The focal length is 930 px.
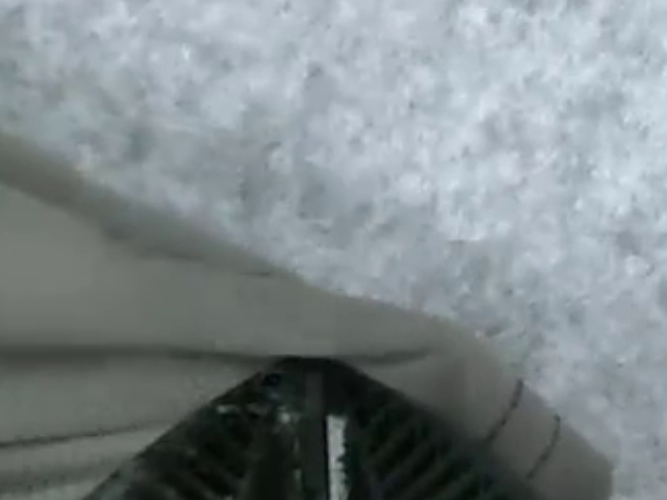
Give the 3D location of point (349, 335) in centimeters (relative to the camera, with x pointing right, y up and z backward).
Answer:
(0.2, -1.1, -12.5)

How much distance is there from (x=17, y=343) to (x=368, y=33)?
0.060 m

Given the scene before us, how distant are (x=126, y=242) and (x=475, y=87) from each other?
4.9cm

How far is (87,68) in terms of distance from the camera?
11.9 cm

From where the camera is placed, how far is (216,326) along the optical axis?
0.404ft

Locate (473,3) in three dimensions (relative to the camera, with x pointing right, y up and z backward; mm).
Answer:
(17, 31, -116)

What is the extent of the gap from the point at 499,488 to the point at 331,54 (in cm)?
5.7

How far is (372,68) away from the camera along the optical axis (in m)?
0.118

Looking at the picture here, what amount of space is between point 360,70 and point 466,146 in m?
0.017

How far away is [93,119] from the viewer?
0.120 meters

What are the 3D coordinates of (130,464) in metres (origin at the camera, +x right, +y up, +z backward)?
(-0.023, -0.024, -0.107)

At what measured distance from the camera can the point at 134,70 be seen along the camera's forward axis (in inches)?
4.67

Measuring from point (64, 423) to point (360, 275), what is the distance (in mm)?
44

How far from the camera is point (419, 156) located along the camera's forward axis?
0.399 feet

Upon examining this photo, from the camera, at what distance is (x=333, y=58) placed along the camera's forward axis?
0.118 m

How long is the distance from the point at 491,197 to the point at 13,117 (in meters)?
0.062

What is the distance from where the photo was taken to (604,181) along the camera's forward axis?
12.2cm

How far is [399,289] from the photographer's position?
0.415 ft
